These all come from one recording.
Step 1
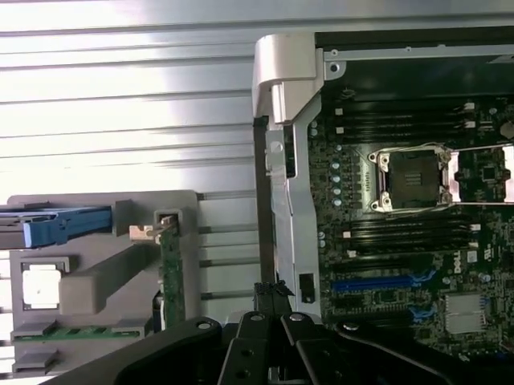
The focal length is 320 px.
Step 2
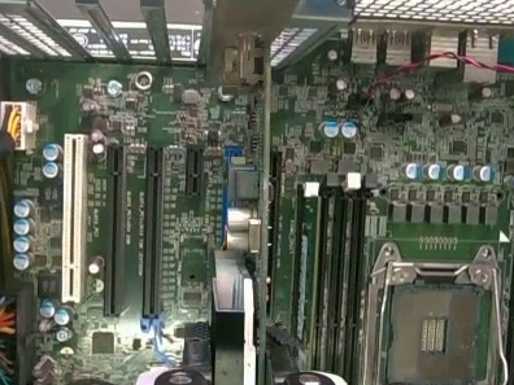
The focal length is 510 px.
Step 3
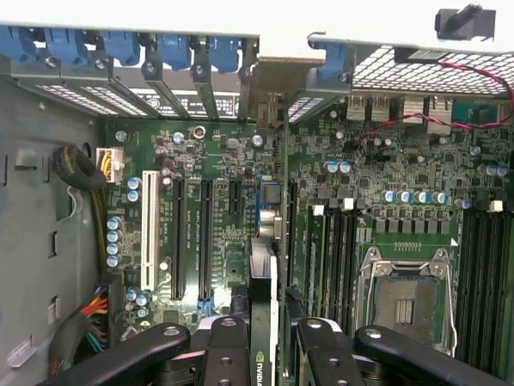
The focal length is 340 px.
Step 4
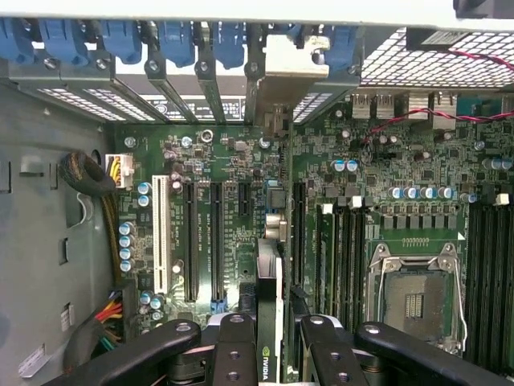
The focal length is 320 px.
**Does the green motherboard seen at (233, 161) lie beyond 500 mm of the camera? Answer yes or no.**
No.

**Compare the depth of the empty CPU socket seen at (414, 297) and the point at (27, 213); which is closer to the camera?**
The point at (27, 213).

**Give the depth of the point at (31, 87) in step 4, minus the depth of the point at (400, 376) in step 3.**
42 mm.

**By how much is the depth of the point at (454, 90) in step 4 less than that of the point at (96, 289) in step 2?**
55 mm.

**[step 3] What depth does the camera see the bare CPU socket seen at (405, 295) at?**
Around 262 mm.

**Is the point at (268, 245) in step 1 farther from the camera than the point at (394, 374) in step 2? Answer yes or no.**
Yes.

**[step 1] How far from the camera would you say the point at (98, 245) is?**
Around 359 mm.

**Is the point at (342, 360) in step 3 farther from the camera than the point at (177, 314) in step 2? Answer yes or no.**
No.

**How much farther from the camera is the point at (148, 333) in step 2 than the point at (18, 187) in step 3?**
113 mm.

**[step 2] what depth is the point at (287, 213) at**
Around 274 mm.

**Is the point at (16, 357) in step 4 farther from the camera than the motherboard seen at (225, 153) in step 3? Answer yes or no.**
No.

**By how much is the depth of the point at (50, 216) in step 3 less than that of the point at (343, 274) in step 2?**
97 mm.

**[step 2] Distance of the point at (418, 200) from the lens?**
Around 284 mm.

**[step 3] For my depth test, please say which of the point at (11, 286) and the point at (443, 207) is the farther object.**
The point at (443, 207).

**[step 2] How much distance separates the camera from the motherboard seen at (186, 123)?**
Around 263 mm.

